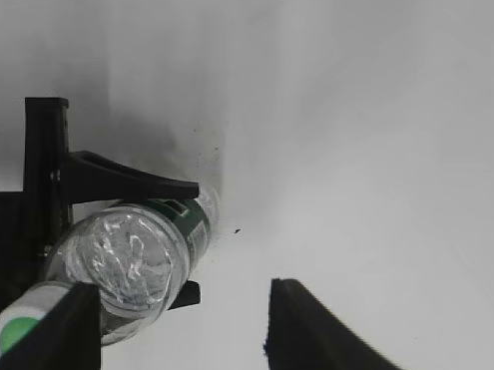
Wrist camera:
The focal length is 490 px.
- Do we move right or left to line up with the bottle located at column 138, row 249?
- Left
- From the camera, how far is the bottle located at column 138, row 249? Roughly is fine.
- 227 millimetres
